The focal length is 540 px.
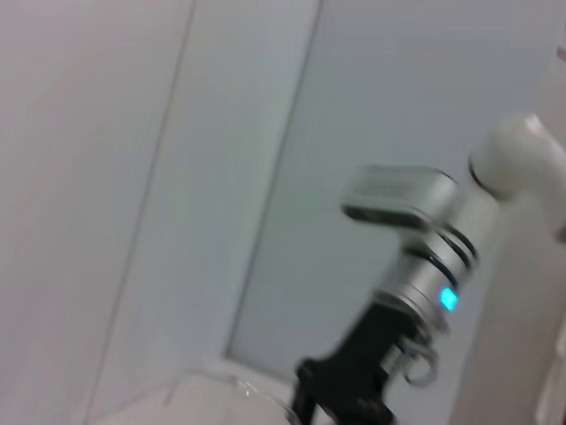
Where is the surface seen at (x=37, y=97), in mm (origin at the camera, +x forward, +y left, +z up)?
(405, 178, 87)

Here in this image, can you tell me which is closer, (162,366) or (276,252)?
(162,366)

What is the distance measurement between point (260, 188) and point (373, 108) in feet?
0.764

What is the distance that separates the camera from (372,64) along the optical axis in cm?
90.7

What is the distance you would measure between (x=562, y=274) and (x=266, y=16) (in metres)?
1.537

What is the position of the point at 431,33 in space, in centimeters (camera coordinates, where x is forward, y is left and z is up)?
(88.6, -25.1, 29.6)

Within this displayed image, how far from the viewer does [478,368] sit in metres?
1.882

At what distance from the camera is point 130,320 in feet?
2.113

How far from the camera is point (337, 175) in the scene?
3.042 ft

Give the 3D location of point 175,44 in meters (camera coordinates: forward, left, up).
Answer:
(0.551, 0.103, 0.173)

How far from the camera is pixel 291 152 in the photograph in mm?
946

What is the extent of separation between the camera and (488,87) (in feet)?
2.848

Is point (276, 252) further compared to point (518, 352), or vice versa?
point (518, 352)

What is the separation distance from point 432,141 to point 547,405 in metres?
1.342

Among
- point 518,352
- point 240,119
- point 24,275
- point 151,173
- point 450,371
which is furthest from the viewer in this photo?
point 518,352

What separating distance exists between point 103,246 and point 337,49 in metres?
0.561

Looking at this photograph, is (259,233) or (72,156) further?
(259,233)

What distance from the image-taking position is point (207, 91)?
64.3cm

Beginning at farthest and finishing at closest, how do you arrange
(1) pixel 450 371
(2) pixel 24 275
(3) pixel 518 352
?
(3) pixel 518 352 > (1) pixel 450 371 > (2) pixel 24 275

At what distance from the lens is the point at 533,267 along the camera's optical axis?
1.844 m

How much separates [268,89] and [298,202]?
21.8 centimetres

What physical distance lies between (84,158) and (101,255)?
0.116m

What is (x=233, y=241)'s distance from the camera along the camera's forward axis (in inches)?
34.21
